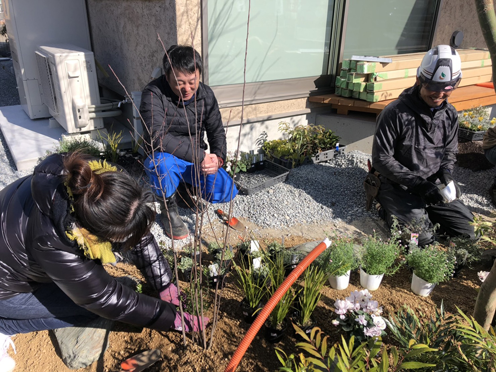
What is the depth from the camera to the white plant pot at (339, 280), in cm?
252.3
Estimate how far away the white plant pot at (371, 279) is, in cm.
252.9
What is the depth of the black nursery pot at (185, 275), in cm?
262.3
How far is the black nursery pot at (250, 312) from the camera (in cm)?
220.3
